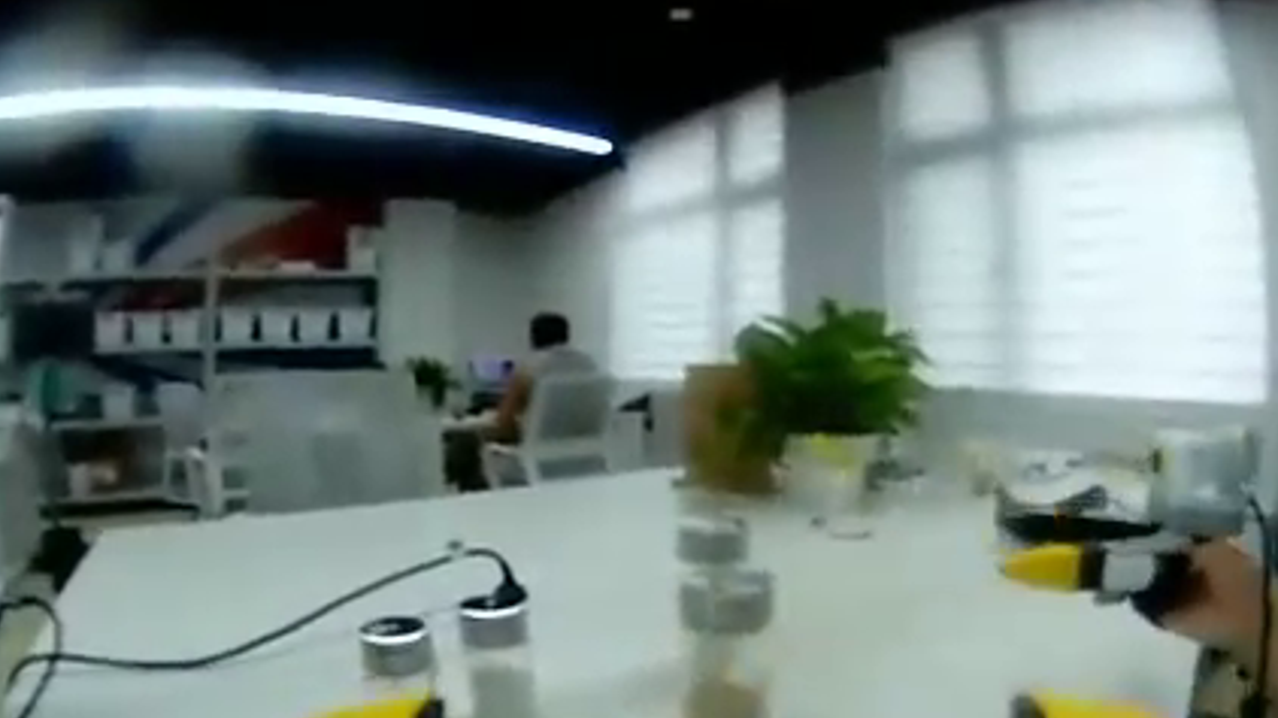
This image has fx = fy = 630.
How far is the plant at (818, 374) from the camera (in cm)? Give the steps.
Physical size ≈ 30.3 cm
Edges: (755, 387), (921, 354)
Size in pixels = √((921 − 755)² + (387 − 354)²) = 169 px
Depth = focal length × physical size ÷ size in pixels = 630 × 30.3 ÷ 169 = 113.0 cm
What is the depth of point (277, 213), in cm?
387.9
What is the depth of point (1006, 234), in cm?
241.7
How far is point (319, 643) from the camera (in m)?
0.46
